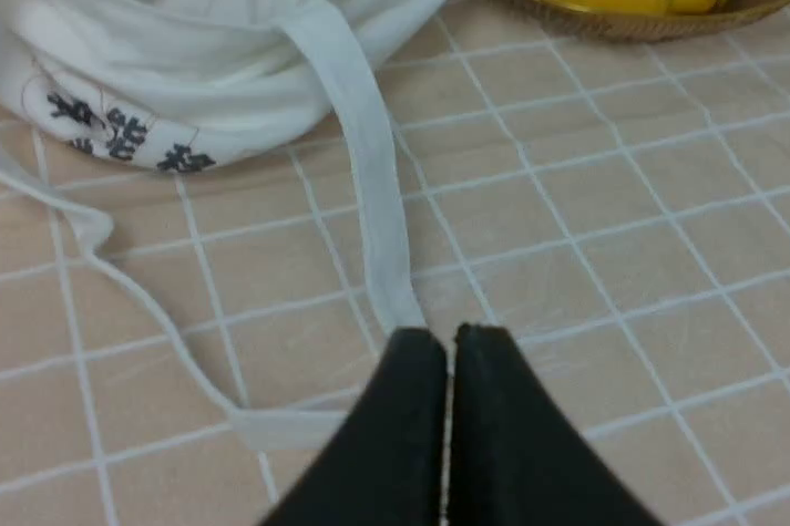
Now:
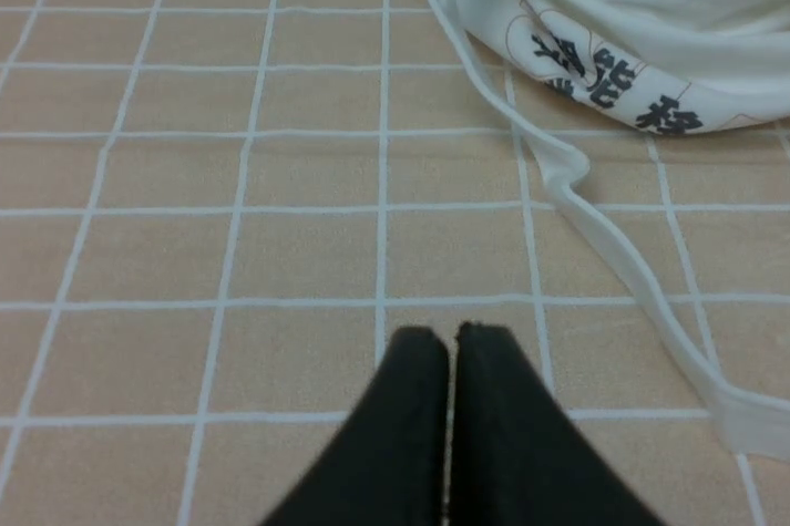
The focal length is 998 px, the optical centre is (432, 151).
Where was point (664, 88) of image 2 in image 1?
[175, 136]
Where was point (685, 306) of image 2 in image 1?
[211, 331]
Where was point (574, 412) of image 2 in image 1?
[118, 455]
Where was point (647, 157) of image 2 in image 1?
[175, 194]
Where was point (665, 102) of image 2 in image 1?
[178, 149]
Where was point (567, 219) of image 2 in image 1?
[101, 273]
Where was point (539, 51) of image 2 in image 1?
[55, 111]
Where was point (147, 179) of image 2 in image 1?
out of view
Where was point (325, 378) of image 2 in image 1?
out of view
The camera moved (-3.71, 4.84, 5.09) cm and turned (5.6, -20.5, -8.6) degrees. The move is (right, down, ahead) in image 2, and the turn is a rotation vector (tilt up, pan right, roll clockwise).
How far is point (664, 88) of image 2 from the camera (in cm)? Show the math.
In image 1: (175, 136)
Lens distortion: small
With the camera's turn undone = (175, 136) rotated by (-5.6, 20.5, 8.6) degrees = (534, 223)
Disparity in y = 223 - 88 = 135 px
Pixels from centre = 223 - 151 = 72 px
Depth = (focal length * move down - pixels from centre * move ahead) / disparity = (998 * 4.84 - 72 * 5.09) / 135 = (4830.32 - 366.48) / 135 = 4463.84 / 135 = 33.1 cm
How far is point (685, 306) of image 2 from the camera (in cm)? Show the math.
In image 1: (211, 331)
Lens distortion: small
With the camera's turn undone = (211, 331) rotated by (-5.6, 20.5, 8.6) degrees = (539, 421)
Disparity in x = 539 - 685 = -146 px
Pixels from centre = 539 - 432 = 107 px
Depth = (focal length * move right - pixels from centre * move ahead) / disparity = (998 * (-3.71) - 107 * 5.09) / (-146) = (-3702.58 - 544.63) / (-146) = -4247.21 / (-146) = 29.1 cm
